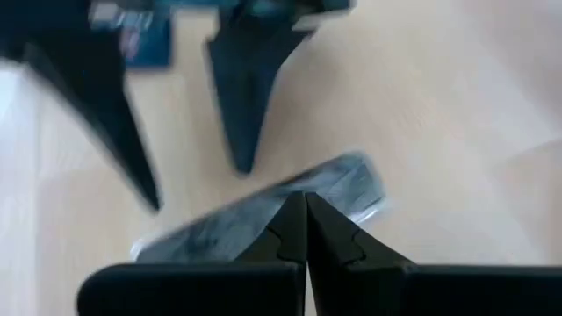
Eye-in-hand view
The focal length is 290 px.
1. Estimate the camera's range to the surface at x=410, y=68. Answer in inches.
6.8 in
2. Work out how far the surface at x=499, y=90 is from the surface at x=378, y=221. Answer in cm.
10.7 cm
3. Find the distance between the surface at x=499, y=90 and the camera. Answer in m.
0.163 m
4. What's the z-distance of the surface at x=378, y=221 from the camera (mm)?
141 mm
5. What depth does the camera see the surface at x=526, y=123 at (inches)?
6.1 in
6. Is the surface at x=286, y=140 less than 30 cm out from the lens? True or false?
true
